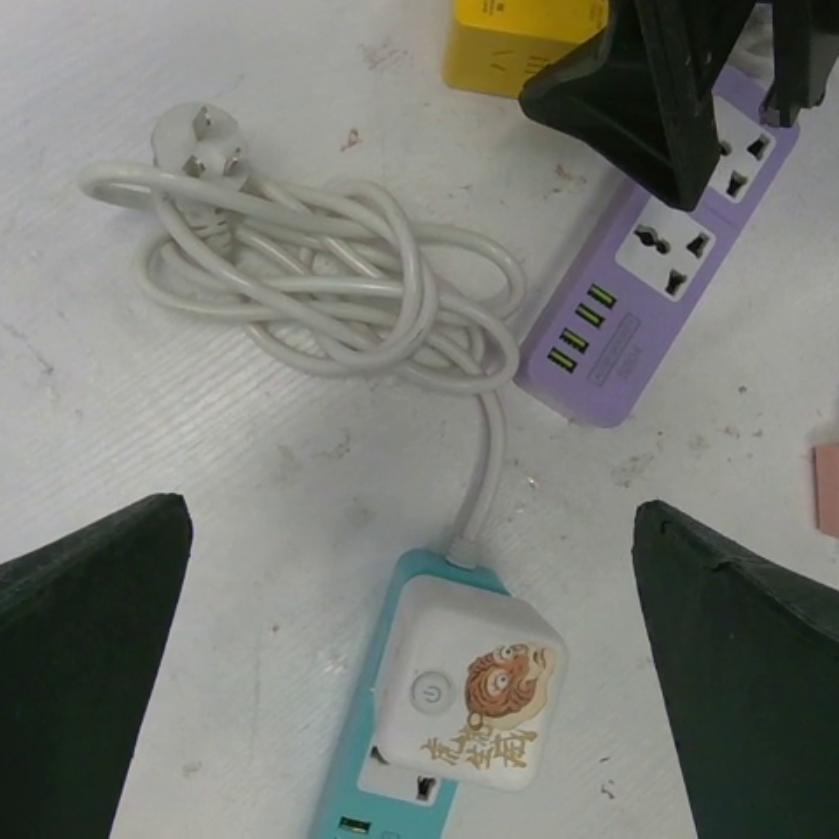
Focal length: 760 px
Q: Interpolating halfway from the white plug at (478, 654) toward the purple power strip, is the new point to the left or right of where you started? Format: JSON
A: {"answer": "right"}
Q: If the white plug rolls and bumps the purple power strip, does the purple power strip get pushed right or left as the camera sees it? Format: JSON
A: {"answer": "right"}
